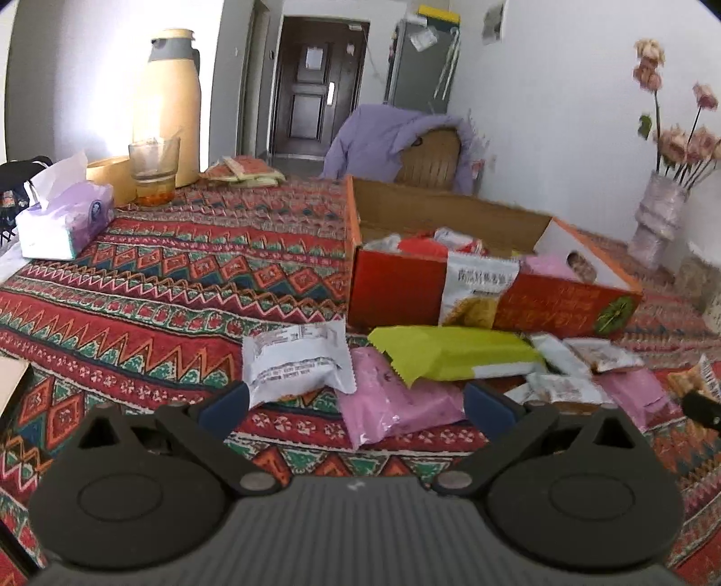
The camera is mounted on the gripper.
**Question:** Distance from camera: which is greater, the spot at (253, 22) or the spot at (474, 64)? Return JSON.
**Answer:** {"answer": "spot at (253, 22)"}

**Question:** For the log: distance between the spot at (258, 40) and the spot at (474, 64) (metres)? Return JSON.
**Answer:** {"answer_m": 2.54}

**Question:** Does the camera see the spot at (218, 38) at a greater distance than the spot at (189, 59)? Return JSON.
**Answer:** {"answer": true}

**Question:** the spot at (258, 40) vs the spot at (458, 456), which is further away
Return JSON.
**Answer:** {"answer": "spot at (258, 40)"}

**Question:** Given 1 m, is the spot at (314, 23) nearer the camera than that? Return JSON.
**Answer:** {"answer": false}

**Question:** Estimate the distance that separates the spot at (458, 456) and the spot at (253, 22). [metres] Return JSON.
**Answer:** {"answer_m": 4.05}

